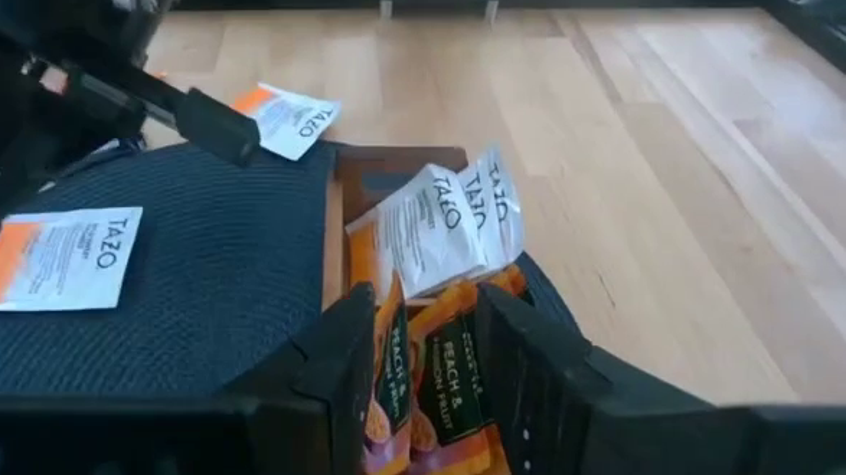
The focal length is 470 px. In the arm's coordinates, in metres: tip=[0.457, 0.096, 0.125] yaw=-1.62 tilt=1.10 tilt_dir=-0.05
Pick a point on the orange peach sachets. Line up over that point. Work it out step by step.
Orange peach sachets: pixel (427, 395)
Spot straight below the gripper: (413, 437)
Gap right in the picture ~ 0.005 m
Gap up in the picture ~ 0.015 m
Picture right, in the arm's axes = (cos(yaw), sin(yaw)) = (cos(-1.62), sin(-1.62)) = (-0.049, -0.999)
Picture up, in the arm's axes = (-sin(yaw), cos(yaw)) = (0.999, -0.049)
Move = gap right * picture right + gap up * picture up = 0.005 * (-0.049, -0.999) + 0.015 * (0.999, -0.049) = (0.015, -0.006) m
Goal = tip + move = (0.457, 0.096) + (0.015, -0.006) = (0.472, 0.090) m
Distance to move = sqrt(0.015**2 + (-0.006)**2) = 0.016 m
Lined up before the move (within 0.02 m)? 0.016 < 0.02, so yes
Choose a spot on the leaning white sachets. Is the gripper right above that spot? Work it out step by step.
Leaning white sachets: pixel (444, 223)
Spot straight below the gripper: (413, 437)
Gap right in the picture ~ 0.018 m
Gap up in the picture ~ 0.097 m
Picture right, in the arm's axes = (cos(yaw), sin(yaw)) = (cos(-1.62), sin(-1.62)) = (-0.049, -0.999)
Picture up, in the arm's axes = (-sin(yaw), cos(yaw)) = (0.999, -0.049)
Move = gap right * picture right + gap up * picture up = 0.018 * (-0.049, -0.999) + 0.097 * (0.999, -0.049) = (0.096, -0.023) m
Goal = tip + move = (0.457, 0.096) + (0.096, -0.023) = (0.553, 0.073) m
Distance to move = sqrt(0.096**2 + (-0.023)**2) = 0.099 m
Lined up (within 0.02 m)? 0.099 >= 0.02, so no
